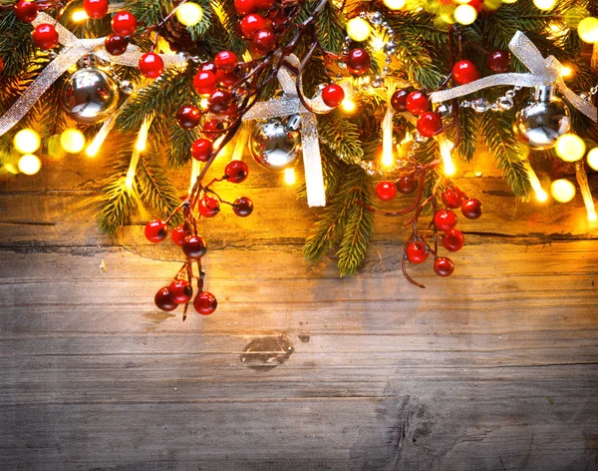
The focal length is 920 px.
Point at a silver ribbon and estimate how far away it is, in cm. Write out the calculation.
Location: (307, 128)
Endpoints: (279, 70), (323, 206)
Size in the image = √((323 − 279)² + (206 − 70)²) = 143 px
True size ≈ 7.9 cm
Depth = focal length × true size ÷ size in the image = 920 × 7.9 ÷ 143 = 50.8 cm
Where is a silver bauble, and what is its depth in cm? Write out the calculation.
Location: (541, 119)
Endpoints: (529, 147), (553, 87)
Size in the image = √((553 − 529)² + (147 − 87)²) = 65 px
True size ≈ 3.5 cm
Depth = focal length × true size ÷ size in the image = 920 × 3.5 ÷ 65 = 49.5 cm
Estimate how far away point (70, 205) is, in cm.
59.4
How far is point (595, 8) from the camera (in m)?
0.504
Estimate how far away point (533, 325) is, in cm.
59.6
